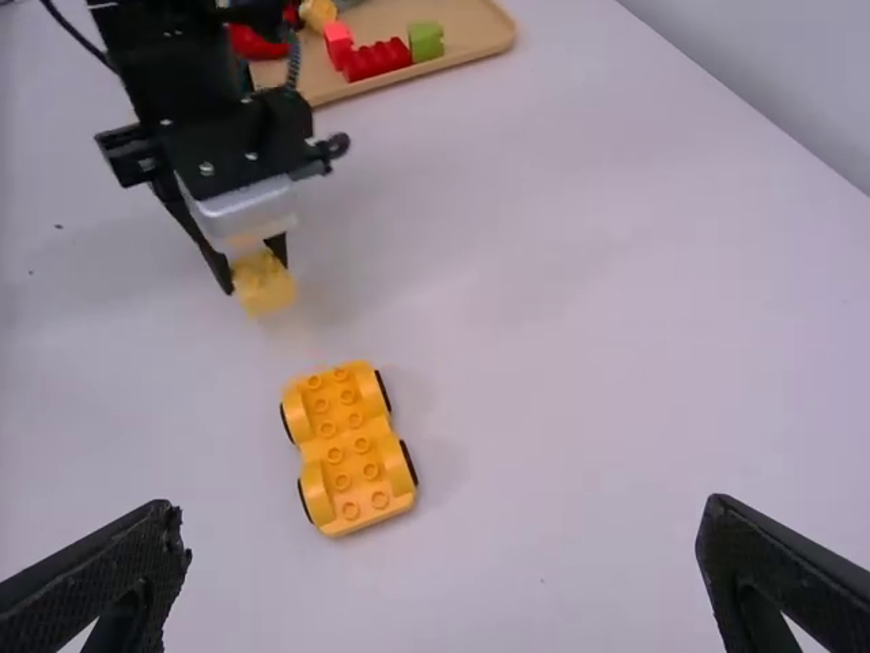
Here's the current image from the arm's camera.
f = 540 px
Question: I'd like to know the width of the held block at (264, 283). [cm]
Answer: Maybe 3.4 centimeters.

